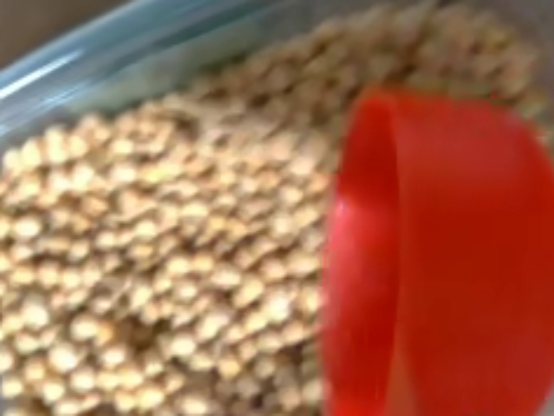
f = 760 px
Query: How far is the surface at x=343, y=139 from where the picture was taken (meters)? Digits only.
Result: 0.176
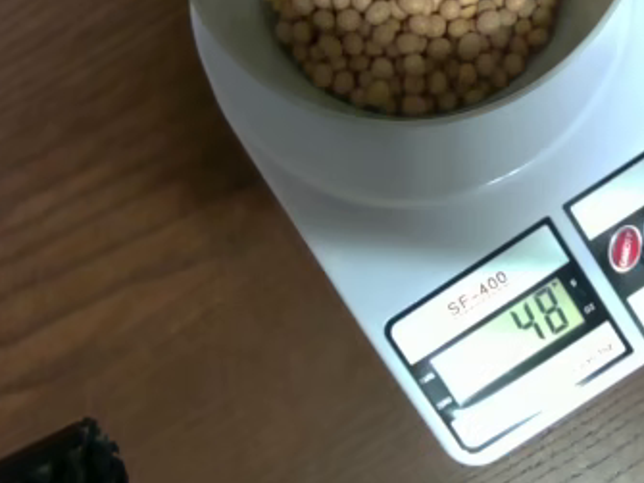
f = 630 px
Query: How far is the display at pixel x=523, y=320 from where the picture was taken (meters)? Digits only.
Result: 0.203
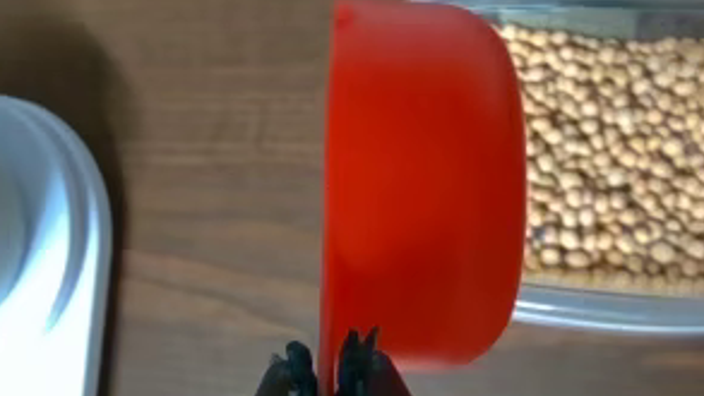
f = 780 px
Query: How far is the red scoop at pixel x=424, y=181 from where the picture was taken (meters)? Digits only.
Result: 0.109
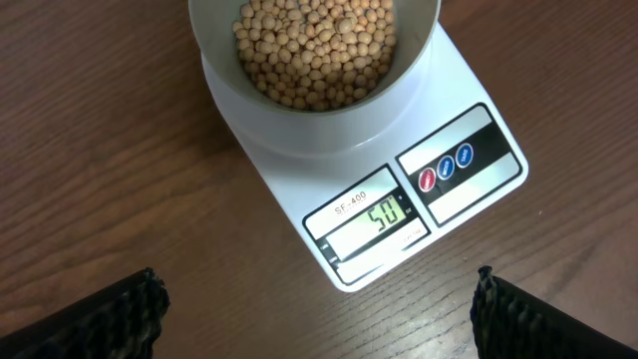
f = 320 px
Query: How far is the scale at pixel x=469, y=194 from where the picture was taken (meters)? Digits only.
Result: 0.212
